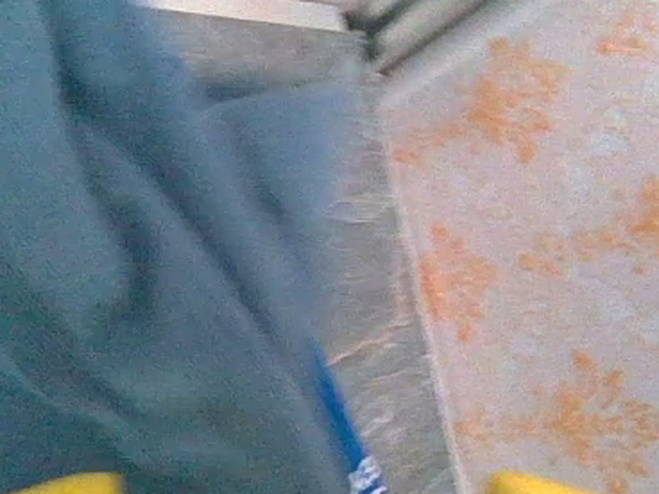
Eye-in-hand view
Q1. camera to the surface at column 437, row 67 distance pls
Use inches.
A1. I'd estimate 13.2in.

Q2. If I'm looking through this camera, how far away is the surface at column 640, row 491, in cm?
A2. Approximately 27.1cm.

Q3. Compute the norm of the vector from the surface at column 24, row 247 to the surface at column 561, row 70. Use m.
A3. 0.231m

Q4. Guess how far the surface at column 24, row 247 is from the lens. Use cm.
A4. It's roughly 12.8cm from the lens.

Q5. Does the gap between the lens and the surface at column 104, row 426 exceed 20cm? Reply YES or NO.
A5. NO

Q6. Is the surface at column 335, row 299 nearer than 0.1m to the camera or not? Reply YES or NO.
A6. NO

